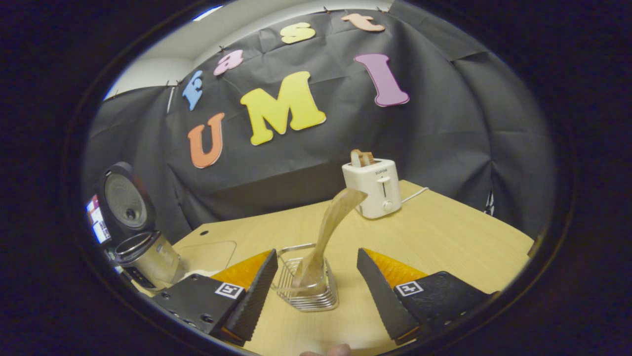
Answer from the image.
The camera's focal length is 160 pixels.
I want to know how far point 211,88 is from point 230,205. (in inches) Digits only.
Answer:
33.5
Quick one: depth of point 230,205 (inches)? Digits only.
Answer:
31.8
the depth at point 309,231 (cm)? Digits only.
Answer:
48.0
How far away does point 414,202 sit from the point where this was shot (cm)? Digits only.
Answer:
46.2
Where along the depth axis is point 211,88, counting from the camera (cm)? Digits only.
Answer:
65.2
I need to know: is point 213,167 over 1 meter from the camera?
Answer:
Nope
